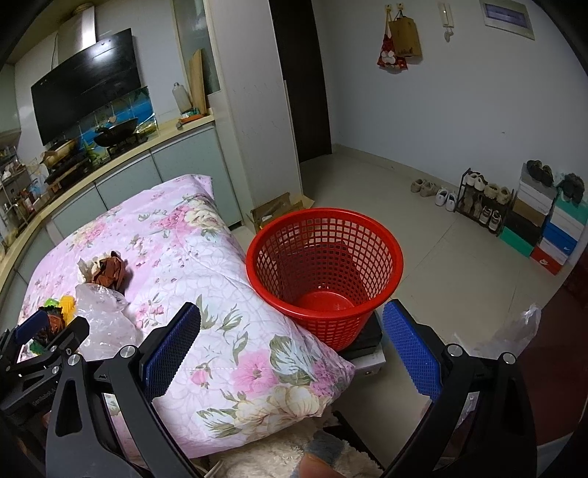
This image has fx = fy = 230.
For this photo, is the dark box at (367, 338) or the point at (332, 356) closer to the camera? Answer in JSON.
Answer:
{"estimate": "point at (332, 356)"}
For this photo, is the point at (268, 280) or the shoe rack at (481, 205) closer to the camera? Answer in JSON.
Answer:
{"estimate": "point at (268, 280)"}
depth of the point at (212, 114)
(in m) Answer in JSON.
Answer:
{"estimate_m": 1.041}
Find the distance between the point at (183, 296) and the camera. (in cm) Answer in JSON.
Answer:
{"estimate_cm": 24.2}
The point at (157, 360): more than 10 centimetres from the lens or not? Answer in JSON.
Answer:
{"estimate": false}
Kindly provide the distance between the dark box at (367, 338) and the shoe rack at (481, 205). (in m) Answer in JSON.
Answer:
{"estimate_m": 1.434}
